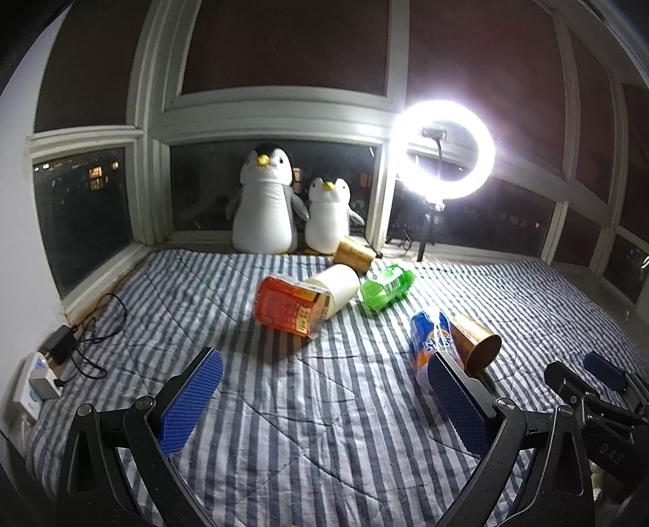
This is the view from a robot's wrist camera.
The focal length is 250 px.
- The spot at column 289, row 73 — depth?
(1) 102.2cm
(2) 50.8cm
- 2
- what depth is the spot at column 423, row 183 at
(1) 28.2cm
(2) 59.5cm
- 2
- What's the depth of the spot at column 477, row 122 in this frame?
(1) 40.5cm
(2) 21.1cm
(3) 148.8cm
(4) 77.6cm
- 1
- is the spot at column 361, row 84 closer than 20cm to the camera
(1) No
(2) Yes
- 1
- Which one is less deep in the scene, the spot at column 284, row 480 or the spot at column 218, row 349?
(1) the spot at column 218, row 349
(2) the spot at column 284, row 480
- 2
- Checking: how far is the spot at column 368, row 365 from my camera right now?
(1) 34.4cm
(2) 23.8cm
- 1
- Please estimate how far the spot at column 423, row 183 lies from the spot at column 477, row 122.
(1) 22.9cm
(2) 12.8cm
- 1
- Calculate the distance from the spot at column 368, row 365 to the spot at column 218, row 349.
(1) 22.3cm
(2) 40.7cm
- 1
